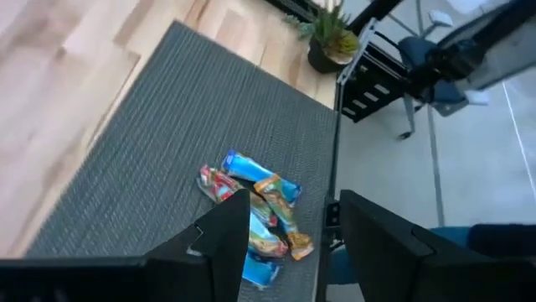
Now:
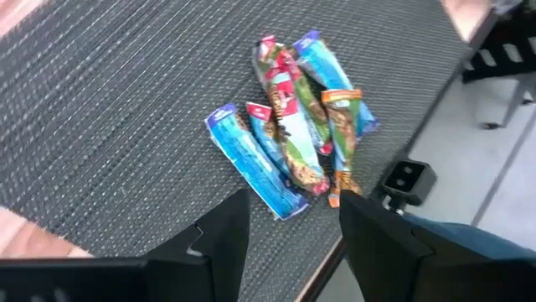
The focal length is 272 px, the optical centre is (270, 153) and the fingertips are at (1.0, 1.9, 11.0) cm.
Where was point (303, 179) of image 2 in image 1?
[265, 250]
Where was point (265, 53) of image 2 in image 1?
[206, 179]
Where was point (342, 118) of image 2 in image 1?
[273, 197]
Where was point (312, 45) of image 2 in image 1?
[234, 159]
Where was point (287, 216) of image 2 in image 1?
[268, 283]
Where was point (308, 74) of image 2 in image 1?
[239, 178]
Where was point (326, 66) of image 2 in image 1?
[248, 168]
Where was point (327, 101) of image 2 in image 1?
[259, 190]
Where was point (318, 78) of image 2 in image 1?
[247, 177]
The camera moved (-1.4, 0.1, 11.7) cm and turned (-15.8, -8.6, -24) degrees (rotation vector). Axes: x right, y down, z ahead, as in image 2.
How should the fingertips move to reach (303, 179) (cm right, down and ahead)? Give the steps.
Same point in image 1: (265, 250)
Lens distortion: small
Corrected for the turn = (265, 250) rotated by (15.8, 8.6, 24) degrees = (282, 172)
Parallax in x = 282 − 303 = -21 px
Pixels from centre = 282 − 270 = 12 px
Depth = (focal length × move right − pixels from centre × move ahead) ÷ parallax = (272 × (-1.4) − 12 × 11.7) ÷ (-21) = (-380.8 − 140.4) ÷ (-21) = -521.2 ÷ (-21) = 24.8 cm
Right of the camera = (x − centre x) × depth ÷ focal length = (303 − 270) × 24.8 ÷ 272 = 3.0 cm
Down from the camera = (y − centre y) × depth ÷ focal length = (179 − 153) × 24.8 ÷ 272 = 2.4 cm
From the fingertips = (right, down, depth) − fingertips = (3.0, 2.4, 24.8) − (1.0, 1.9, 11.0) = (2.0, 0.5, 13.8) cm
Between the fingers? no
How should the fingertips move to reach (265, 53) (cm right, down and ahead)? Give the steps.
Same point in image 1: (206, 179)
Lens distortion: small
Corrected for the turn = (206, 179) rotated by (15.8, 8.6, 24) degrees = (257, 86)
Parallax in y = 86 − 53 = 33 px
Pixels from centre = 86 − 153 = -67 px
Depth = (focal length × move down − pixels from centre × move ahead) ÷ parallax = (272 × 0.1 − (-67) × 11.7) ÷ 33 = (27.2 − (-783.9)) ÷ 33 = 811.1 ÷ 33 = 24.6 cm
Right of the camera = (x − centre x) × depth ÷ focal length = (265 − 270) × 24.6 ÷ 272 = -0.5 cm
Down from the camera = (y − centre y) × depth ÷ focal length = (53 − 153) × 24.6 ÷ 272 = -9.0 cm
From the fingertips = (right, down, depth) − fingertips = (-0.5, -9.0, 24.6) − (1.0, 1.9, 11.0) = (-1.5, -10.9, 13.6) cm
Between the fingers? no
